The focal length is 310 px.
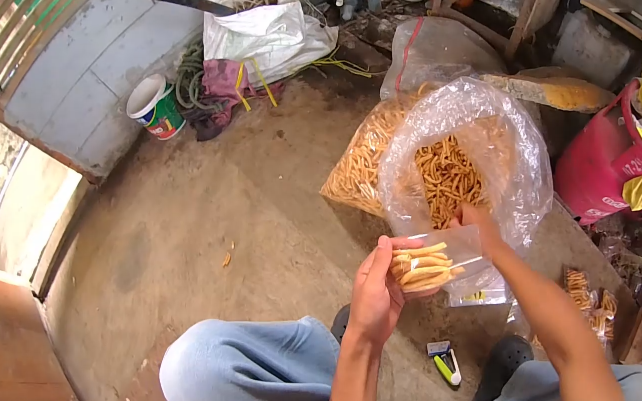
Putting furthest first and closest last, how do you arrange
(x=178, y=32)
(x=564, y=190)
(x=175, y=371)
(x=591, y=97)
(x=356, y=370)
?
(x=178, y=32) > (x=564, y=190) > (x=591, y=97) > (x=356, y=370) > (x=175, y=371)

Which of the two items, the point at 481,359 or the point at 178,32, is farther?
the point at 178,32

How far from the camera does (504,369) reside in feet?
1.643

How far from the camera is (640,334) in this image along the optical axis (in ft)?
1.301

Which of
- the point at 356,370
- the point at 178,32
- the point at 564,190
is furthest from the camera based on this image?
the point at 178,32

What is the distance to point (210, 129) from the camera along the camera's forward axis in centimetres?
97.8

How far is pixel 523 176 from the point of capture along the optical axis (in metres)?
0.482

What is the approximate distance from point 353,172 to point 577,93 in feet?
1.827

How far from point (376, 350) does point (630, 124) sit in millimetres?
559

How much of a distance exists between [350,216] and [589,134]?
0.613 meters

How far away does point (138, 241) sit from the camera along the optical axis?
3.039 feet

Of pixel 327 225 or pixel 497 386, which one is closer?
pixel 497 386

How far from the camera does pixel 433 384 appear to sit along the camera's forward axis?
593 mm

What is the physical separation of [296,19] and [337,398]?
3.106ft

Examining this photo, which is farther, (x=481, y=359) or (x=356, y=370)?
(x=481, y=359)

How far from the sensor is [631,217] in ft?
1.980

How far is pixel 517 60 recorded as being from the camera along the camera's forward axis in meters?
0.857

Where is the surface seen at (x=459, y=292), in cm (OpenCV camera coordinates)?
(26.2, 17.5, 52.6)

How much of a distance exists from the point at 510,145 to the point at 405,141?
255 mm

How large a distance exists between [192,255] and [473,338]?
0.808m

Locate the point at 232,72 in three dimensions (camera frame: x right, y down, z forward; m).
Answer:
(-0.283, -0.392, 0.857)

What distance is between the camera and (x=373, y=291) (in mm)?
317

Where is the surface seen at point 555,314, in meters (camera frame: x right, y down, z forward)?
(0.272, 0.131, 0.264)
